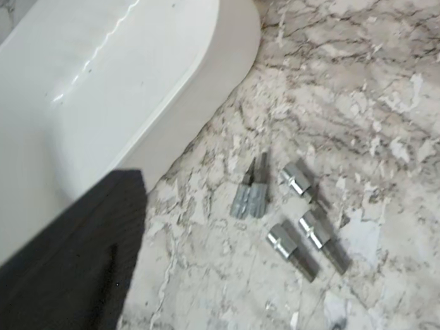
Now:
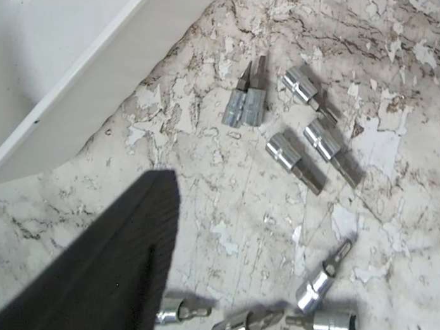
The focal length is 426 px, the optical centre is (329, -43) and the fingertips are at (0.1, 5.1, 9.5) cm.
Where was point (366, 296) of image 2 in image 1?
out of view
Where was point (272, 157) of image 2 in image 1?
[272, 247]
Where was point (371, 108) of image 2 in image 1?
[356, 199]
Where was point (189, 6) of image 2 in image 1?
[204, 107]
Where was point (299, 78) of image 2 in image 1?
[295, 172]
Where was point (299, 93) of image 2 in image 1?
[294, 187]
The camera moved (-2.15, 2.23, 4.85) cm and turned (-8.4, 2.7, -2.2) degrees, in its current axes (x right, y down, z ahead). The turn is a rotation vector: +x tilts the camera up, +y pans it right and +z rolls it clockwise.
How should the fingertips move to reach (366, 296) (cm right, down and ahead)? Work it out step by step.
Same point in image 1: out of view, so can't triangulate
Estimated depth ≈ 18.8 cm
Right of the camera ≈ 1.6 cm
Down from the camera ≈ 14.0 cm
From the fingertips = (right, down, depth) − fingertips = (1.6, 14.0, 18.8) − (0.1, 5.1, 9.5) = (1.5, 8.9, 9.3) cm
Between the fingers? no
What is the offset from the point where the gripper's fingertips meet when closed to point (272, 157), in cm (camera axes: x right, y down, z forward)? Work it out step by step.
Same point in image 1: (272, 247)
Lens distortion: small
With the camera's turn undone = (272, 247) rotated by (8.4, -2.7, 2.2) degrees = (248, 163)
Disparity in x = 248 − 272 = -24 px
Pixels from centre = 248 − 329 = -81 px
Depth = (focal length × move right − pixels from centre × move ahead) ÷ disparity = (426 × (-2.15) − (-81) × 4.85) ÷ (-24) = (-915.9 − (-392.85)) ÷ (-24) = -523.05 ÷ (-24) = 21.8 cm
Right of the camera ≈ -2.9 cm
Down from the camera ≈ 9.6 cm
From the fingertips = (right, down, depth) − fingertips = (-2.9, 9.6, 21.8) − (0.1, 5.1, 9.5) = (-3.0, 4.5, 12.3) cm
Between the fingers? no
